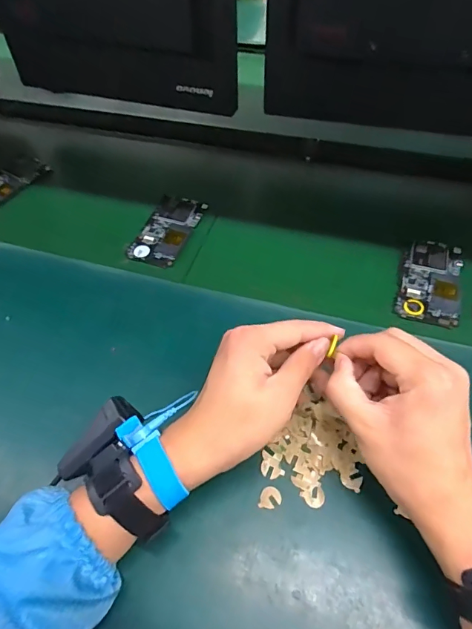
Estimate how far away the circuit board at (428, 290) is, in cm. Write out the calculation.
Edge pixels: (430, 241), (430, 324)
Physical span ≈ 9.5 cm
Apparent span = 324 - 241 = 83 px
Focal length ≈ 420 px
Distance from the camera = focal length × physical span / apparent span = 420 × 9.5 / 83 = 48.1 cm
